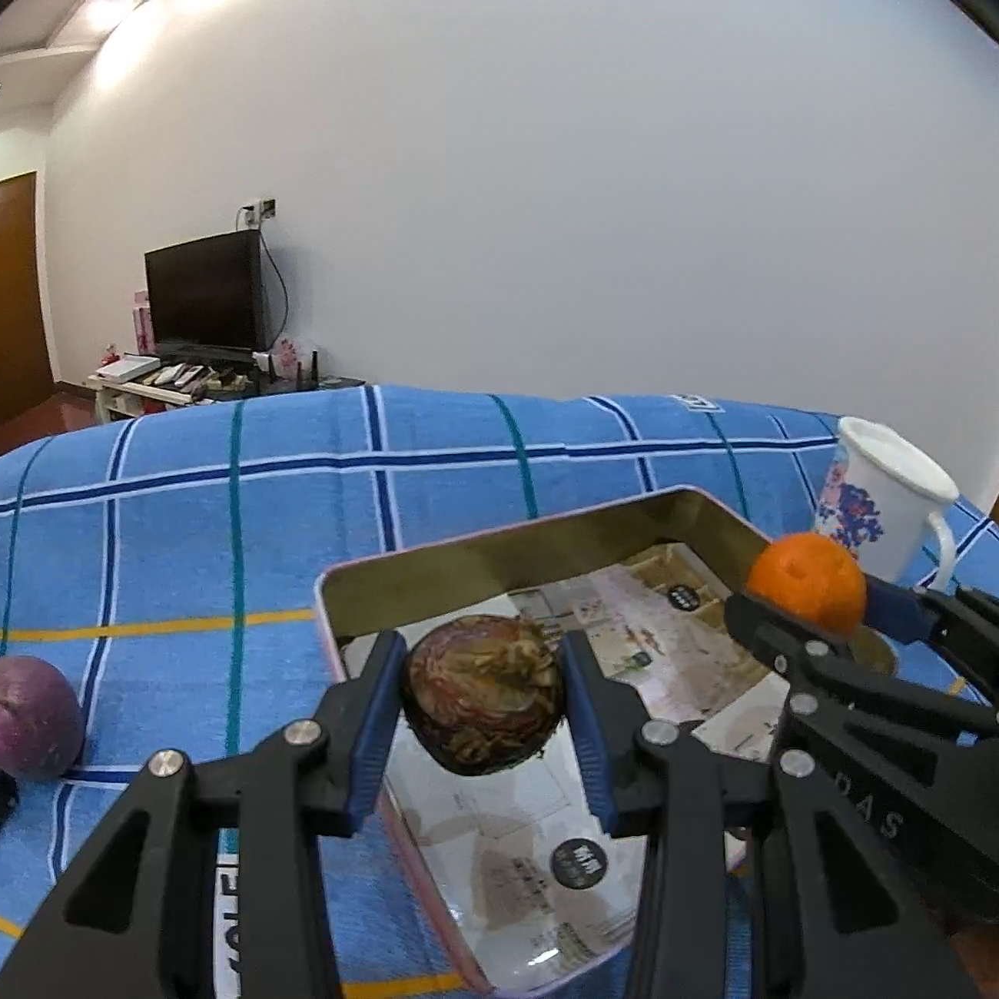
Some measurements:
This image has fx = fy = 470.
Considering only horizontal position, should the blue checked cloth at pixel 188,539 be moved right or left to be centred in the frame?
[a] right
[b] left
a
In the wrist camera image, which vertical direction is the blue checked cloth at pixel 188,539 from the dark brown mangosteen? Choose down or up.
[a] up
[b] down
a
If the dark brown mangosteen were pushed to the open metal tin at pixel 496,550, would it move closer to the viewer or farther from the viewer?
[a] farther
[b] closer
a
